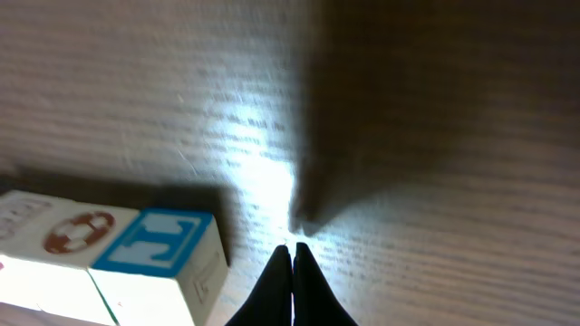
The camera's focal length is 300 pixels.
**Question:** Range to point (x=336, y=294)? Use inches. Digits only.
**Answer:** 4.5

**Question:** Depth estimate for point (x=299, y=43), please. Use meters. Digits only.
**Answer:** 0.072

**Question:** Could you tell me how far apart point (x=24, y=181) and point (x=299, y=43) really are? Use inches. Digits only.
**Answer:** 4.9

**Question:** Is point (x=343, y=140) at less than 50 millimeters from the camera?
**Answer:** nope

